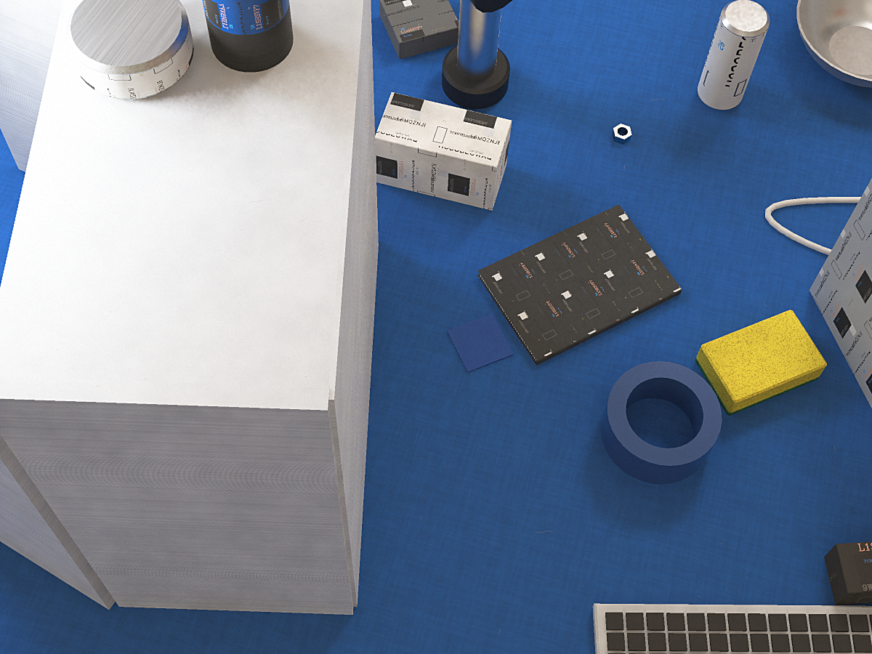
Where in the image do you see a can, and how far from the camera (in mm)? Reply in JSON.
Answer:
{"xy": [732, 54], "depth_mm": 1401}

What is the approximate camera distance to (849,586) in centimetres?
118.0

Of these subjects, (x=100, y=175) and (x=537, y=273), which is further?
(x=537, y=273)

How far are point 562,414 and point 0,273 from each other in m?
0.613

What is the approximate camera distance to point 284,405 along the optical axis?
0.795 meters

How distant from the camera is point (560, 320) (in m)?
1.341

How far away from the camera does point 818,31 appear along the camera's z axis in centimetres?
153.7

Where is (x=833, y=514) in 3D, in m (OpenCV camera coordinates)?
(0.390, 0.184, 1.256)

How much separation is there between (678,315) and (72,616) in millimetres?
680

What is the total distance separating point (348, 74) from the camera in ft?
3.022

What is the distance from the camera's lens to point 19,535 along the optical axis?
3.663 ft

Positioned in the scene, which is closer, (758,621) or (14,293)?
(14,293)

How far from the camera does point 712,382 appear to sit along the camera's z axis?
1308mm

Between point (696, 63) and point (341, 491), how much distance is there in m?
0.821

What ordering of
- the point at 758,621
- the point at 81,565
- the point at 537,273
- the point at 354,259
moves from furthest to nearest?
the point at 537,273 → the point at 758,621 → the point at 81,565 → the point at 354,259

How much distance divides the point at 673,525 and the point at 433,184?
44.9cm

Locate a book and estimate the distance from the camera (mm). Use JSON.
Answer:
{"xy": [578, 283], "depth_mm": 1363}

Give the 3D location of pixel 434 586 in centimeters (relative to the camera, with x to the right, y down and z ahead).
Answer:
(-0.2, 24.6, 121.2)

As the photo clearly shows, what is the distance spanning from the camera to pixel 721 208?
4.674 ft
